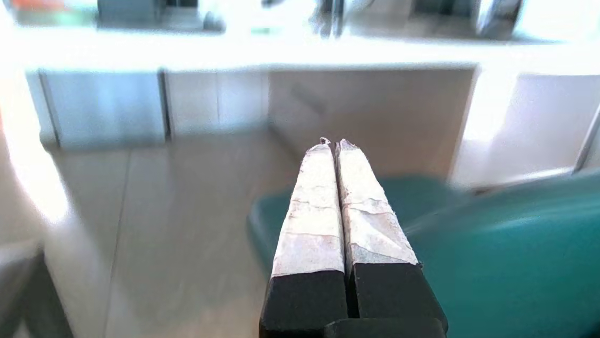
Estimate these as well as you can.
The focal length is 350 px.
Guess how far the teal stool at (x=520, y=275) is from the lens. I need it in inches.
Answer: 8.5 inches
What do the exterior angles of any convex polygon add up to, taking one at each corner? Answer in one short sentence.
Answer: They always add up to 360 degrees.
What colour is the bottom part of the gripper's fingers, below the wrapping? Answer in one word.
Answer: Black
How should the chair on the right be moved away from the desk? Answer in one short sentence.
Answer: Grip it firmly and pull it back slowly so it doesn't bump the desk.
Estimate, in the real 3D scene, the distance from pixel (x=403, y=167) to the teal stool at (x=520, y=275). I need it in inches.
Answer: 36.9 inches
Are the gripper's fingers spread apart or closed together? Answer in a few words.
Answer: Closed together
